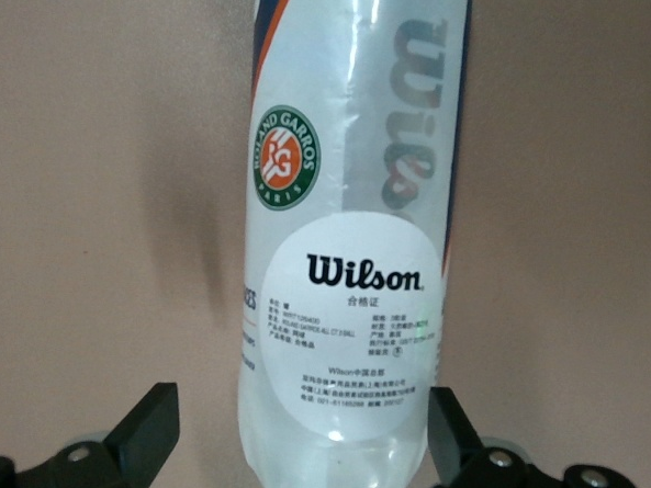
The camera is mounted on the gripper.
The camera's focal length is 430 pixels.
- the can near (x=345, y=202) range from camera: 4.8 inches
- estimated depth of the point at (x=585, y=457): 8.1 inches
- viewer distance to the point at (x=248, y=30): 7.3 inches
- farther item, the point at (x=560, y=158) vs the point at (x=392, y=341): The point at (x=560, y=158)
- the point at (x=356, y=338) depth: 4.9 inches
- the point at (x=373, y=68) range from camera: 4.7 inches
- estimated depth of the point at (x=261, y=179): 5.3 inches
